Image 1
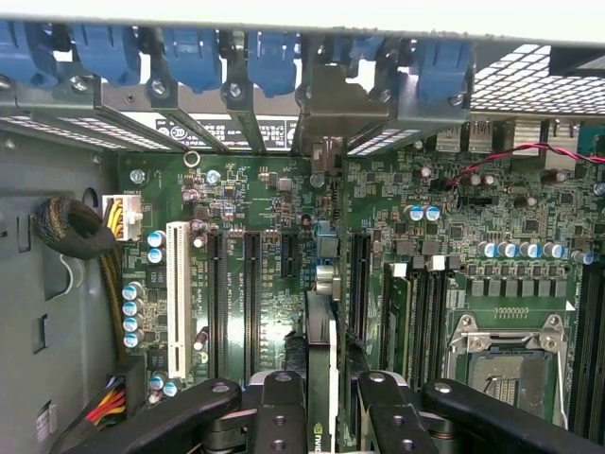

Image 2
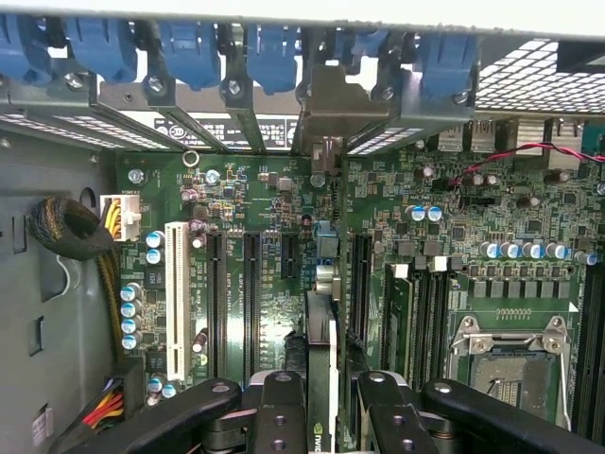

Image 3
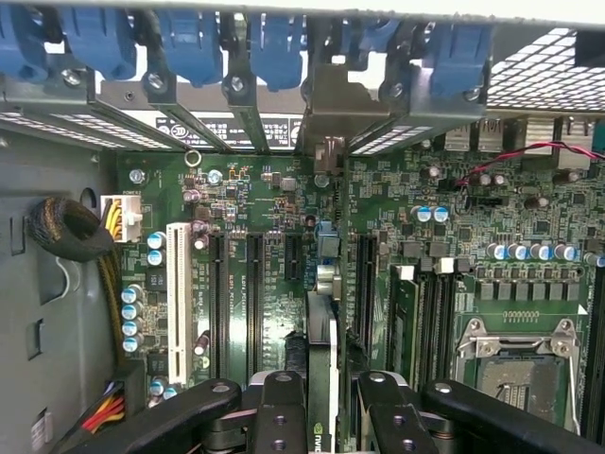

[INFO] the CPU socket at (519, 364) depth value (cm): 22.0
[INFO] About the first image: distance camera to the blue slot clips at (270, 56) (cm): 8.7
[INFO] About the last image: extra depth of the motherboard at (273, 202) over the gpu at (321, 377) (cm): 7.3
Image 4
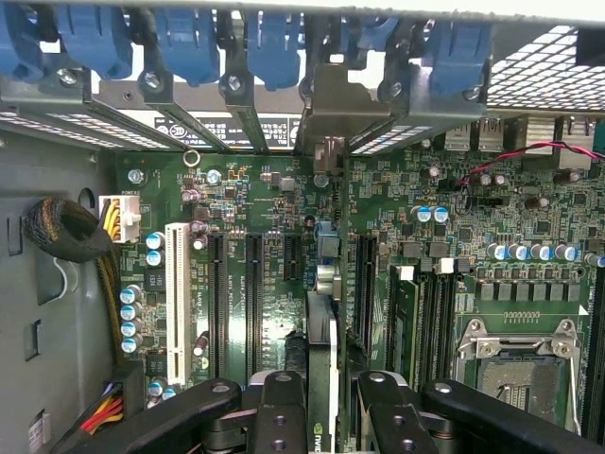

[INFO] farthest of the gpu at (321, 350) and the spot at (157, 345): spot at (157, 345)
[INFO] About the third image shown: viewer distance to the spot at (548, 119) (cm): 17.9
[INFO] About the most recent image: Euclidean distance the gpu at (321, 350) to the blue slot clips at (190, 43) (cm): 10.3
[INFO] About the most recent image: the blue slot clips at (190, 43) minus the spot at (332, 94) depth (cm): -2.0
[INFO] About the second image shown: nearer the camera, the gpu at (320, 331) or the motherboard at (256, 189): gpu
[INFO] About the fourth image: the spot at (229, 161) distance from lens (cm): 20.1
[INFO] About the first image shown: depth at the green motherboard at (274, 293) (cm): 21.6
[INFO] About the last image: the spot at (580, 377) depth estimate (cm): 22.2
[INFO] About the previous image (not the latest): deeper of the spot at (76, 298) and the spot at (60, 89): spot at (76, 298)
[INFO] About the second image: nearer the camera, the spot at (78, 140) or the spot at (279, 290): spot at (78, 140)
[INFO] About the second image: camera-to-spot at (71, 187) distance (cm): 17.1
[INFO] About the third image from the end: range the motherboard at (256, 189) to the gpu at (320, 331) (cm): 9.6
